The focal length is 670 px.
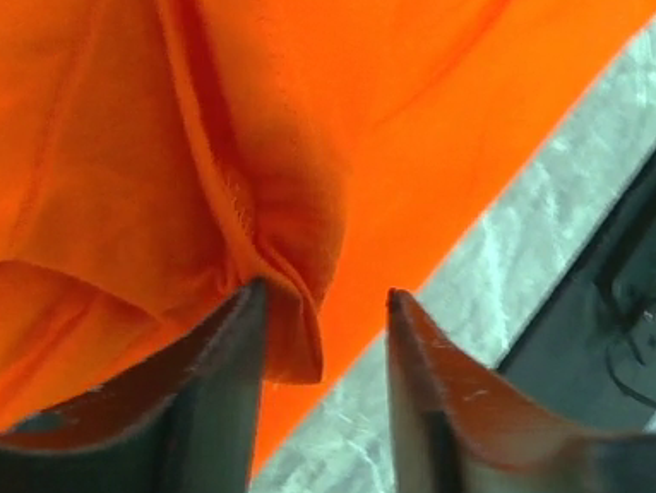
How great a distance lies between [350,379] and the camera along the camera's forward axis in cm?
21.8

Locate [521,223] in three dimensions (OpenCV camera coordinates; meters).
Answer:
(0.073, -0.009, 0.249)

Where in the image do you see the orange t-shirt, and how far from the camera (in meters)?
(64, 64), 0.131 meters

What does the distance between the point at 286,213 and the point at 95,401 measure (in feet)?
0.237

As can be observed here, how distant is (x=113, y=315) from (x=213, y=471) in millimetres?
60

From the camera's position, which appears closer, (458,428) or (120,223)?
(458,428)

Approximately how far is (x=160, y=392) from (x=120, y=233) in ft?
0.206

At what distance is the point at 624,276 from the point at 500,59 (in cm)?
13.1

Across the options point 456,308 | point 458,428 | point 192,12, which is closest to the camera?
point 458,428

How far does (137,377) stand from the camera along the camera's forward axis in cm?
9.4

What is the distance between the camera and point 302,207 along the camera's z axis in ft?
0.490

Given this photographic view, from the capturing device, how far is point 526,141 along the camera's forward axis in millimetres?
226

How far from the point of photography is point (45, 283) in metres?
0.143

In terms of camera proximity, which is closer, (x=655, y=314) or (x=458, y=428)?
(x=458, y=428)

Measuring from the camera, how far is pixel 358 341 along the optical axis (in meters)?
0.201

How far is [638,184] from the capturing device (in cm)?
29.1

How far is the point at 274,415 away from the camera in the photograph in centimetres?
19.2

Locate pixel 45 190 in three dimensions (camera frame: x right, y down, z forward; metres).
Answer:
(-0.056, -0.011, 0.134)
